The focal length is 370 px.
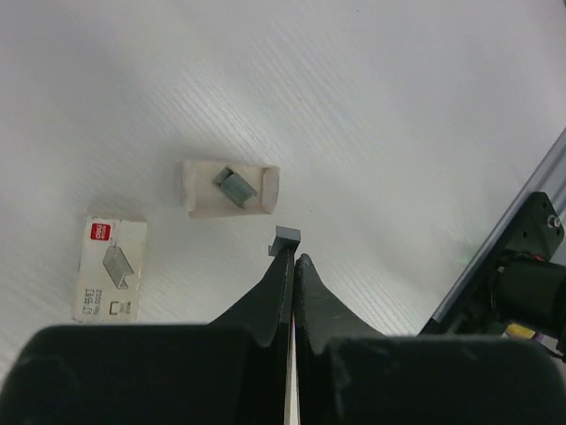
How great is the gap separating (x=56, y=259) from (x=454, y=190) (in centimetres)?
29.9

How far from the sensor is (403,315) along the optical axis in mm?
306

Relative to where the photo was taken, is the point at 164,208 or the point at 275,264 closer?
the point at 275,264

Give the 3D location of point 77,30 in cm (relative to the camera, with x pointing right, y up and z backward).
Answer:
(-10.3, 9.1, -18.4)

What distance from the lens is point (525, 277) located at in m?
0.31

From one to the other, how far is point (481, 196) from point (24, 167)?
1.132 feet

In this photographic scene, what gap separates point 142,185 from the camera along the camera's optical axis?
0.21 m

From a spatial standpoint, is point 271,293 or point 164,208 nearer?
point 271,293

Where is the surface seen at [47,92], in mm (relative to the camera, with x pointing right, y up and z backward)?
(-116, 59, -181)

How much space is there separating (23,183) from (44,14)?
0.269 ft

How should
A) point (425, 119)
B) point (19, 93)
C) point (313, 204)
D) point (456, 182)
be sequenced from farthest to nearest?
point (456, 182) → point (425, 119) → point (313, 204) → point (19, 93)

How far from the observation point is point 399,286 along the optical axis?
300 mm

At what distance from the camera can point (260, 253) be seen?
0.793ft

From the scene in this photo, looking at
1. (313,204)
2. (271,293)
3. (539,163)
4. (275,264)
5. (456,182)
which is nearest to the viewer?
(271,293)

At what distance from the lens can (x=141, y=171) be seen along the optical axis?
0.20 meters

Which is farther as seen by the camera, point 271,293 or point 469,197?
point 469,197

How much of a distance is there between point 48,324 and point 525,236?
39.9cm

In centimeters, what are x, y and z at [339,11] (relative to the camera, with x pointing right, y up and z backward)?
(3.9, 13.6, -24.7)

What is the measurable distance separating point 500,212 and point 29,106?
378 millimetres

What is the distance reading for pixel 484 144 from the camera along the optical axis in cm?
32.6

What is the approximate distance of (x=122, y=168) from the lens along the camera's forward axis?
0.657 ft

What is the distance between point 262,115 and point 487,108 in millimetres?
219

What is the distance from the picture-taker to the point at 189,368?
3.2 cm
